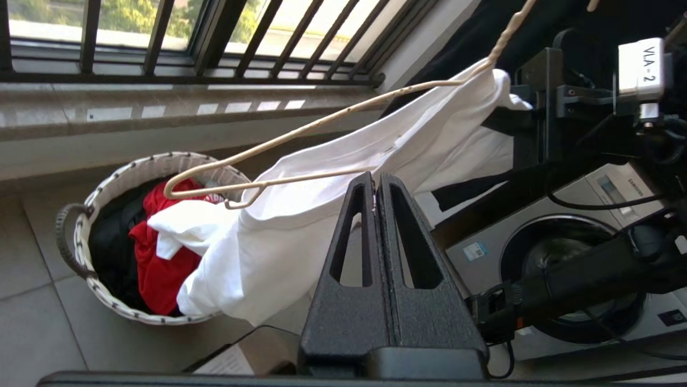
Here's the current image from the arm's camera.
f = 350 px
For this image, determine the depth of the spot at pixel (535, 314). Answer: 60.0 cm
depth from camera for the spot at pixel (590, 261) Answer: 56.2 cm
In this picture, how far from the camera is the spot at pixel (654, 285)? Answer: 50.8 cm
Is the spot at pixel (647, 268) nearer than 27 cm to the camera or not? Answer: no
